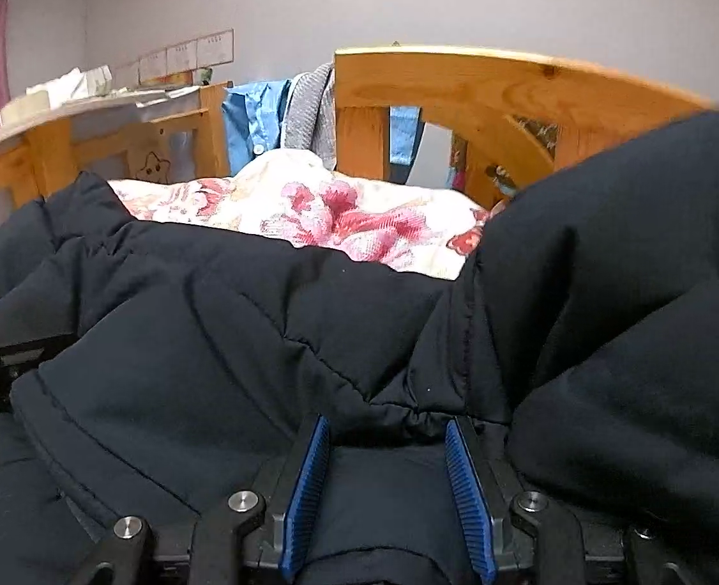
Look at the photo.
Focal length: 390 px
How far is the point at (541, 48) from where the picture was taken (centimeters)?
137
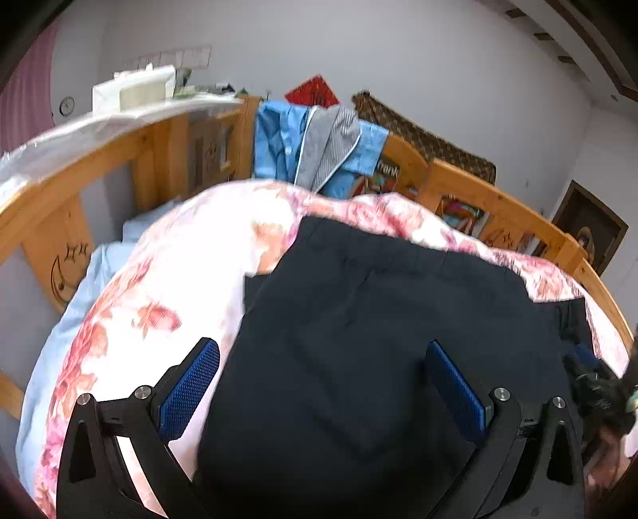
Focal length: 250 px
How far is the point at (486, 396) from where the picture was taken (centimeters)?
6
